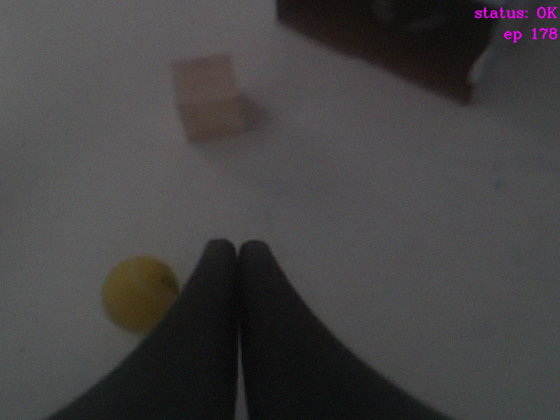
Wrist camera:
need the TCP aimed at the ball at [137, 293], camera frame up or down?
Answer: down
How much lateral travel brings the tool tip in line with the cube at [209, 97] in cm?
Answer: left 1.7
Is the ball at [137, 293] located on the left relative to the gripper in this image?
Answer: yes
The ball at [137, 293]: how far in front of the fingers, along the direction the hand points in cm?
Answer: 25.8
